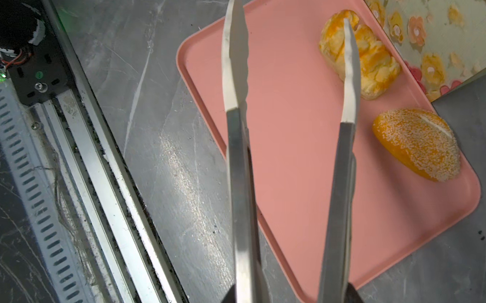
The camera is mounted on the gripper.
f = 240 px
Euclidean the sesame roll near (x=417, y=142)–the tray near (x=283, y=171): 16.3 centimetres
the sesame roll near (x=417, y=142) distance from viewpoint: 24.4 centimetres
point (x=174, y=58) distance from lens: 38.2 centimetres
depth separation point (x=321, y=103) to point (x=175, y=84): 5.2 centimetres
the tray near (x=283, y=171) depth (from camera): 32.2 centimetres
